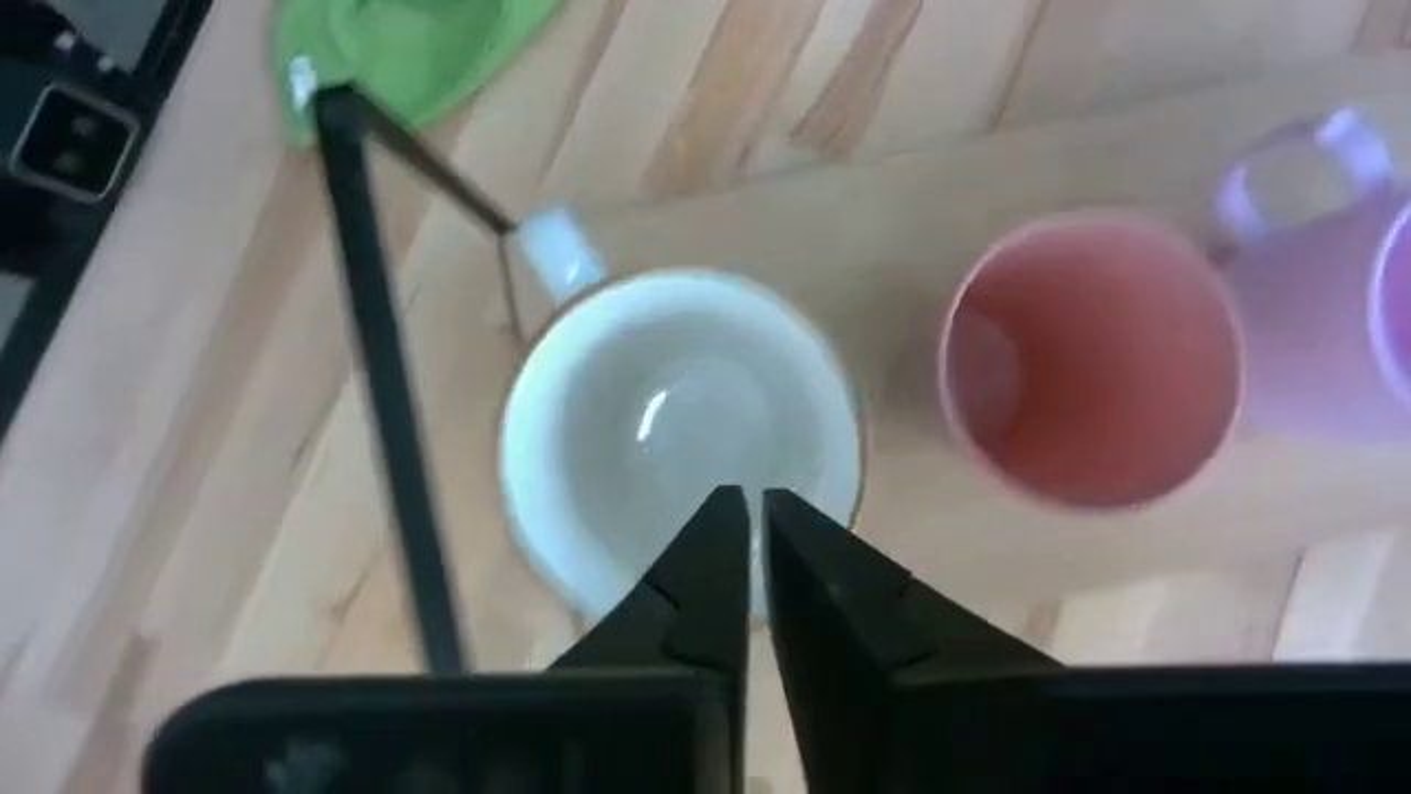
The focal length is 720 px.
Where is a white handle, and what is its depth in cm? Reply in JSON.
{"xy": [552, 239], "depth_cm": 20.3}
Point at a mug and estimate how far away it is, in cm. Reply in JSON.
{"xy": [1319, 272], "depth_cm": 22.7}
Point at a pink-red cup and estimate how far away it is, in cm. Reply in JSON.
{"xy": [1090, 373], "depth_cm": 25.2}
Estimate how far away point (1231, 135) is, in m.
0.301
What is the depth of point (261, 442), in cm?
34.5
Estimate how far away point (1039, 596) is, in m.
0.298
